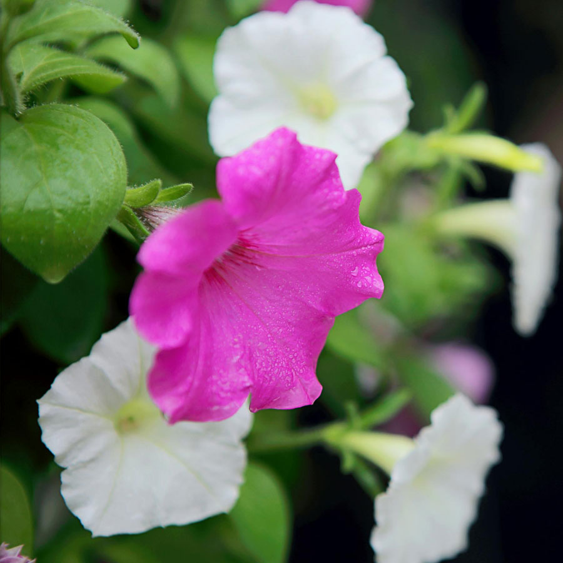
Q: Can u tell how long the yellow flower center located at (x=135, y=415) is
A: Looks like 0.5 inches.
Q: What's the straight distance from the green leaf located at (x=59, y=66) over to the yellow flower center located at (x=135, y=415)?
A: approx 3.9 inches
